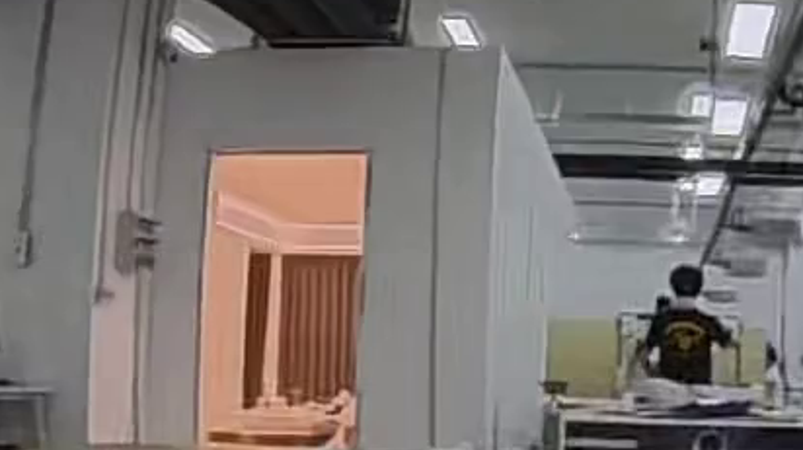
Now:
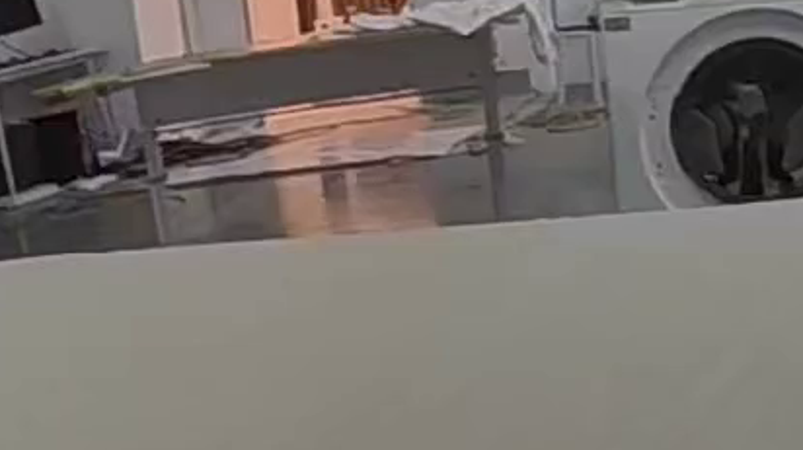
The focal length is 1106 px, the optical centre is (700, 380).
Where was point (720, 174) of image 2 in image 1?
out of view
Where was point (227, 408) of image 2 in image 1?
out of view
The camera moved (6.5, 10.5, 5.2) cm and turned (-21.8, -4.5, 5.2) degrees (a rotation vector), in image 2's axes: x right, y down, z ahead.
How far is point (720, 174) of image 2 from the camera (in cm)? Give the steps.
Same point in image 1: out of view, so can't triangulate
Estimated depth ≈ 220.8 cm
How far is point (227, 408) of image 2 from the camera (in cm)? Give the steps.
Same point in image 1: out of view, so can't triangulate
Estimated depth ≈ 61.7 cm
